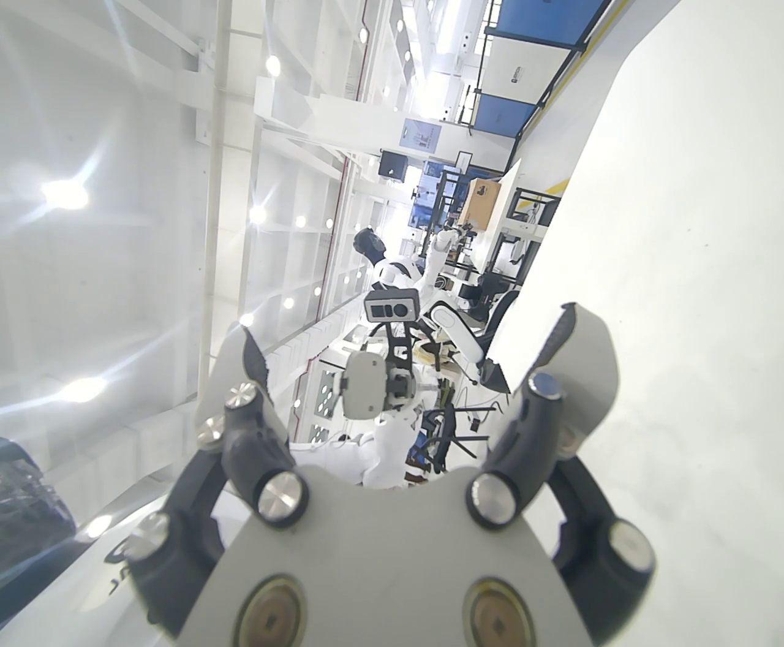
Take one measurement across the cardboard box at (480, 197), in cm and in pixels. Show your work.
Physical size ~ 26.9 cm
Edges: (472, 225), (486, 180)
Size in the image = sqrt((486 - 472)**2 + (225 - 180)**2) = 47 px
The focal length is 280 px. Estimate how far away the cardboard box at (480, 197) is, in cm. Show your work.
Depth = focal length * physical size / size in the image = 280 * 26.9 / 47 = 160.3 cm
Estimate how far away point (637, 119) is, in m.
0.363
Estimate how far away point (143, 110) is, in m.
2.978
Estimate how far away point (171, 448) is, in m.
4.343
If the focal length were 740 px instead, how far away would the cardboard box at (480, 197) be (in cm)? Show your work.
Depth = focal length * physical size / size in the image = 740 * 26.9 / 47 = 423.5 cm
